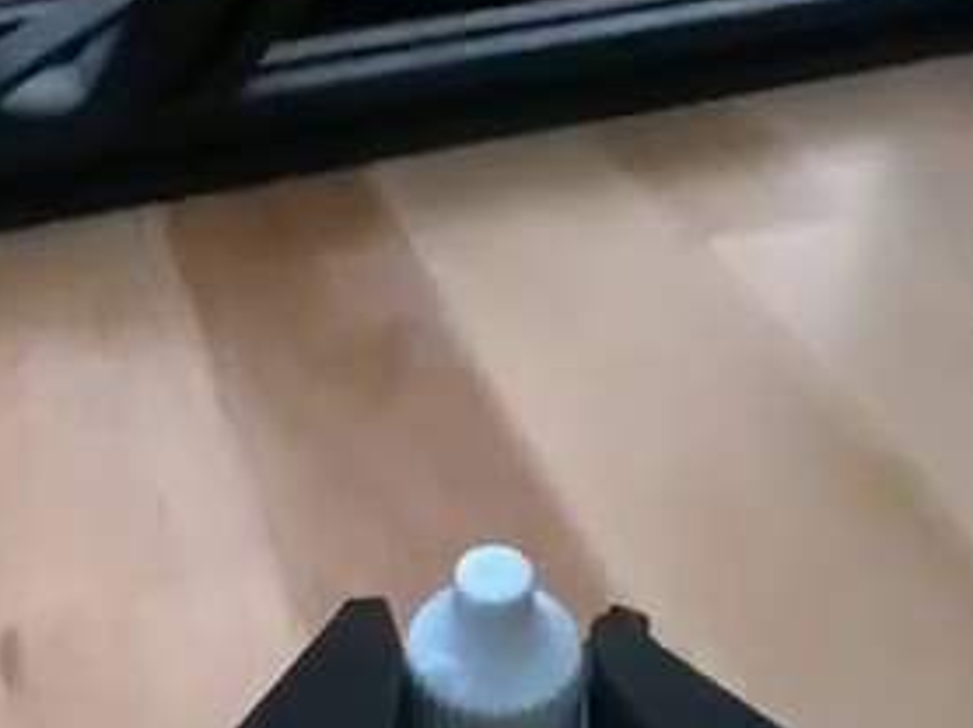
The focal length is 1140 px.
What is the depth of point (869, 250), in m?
0.219
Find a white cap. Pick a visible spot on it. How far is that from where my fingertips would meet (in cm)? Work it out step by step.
Where the fingertips would meet: pixel (523, 674), depth ~ 11.0 cm
White cap: pixel (498, 680), depth ~ 8.7 cm
Forward = object depth - fingertip depth = 8.7 - 11.0 = -2.3 cm
Right of the fingertips ~ -0.4 cm
Down from the fingertips ~ -0.3 cm
Total distance = sqrt(forward**2 + right**2 + down**2) = sqrt((-2.3)**2 + (-0.4)**2 + (-0.3)**2) = 2.4 cm
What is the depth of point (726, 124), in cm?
25.5
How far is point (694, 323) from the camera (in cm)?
20.4
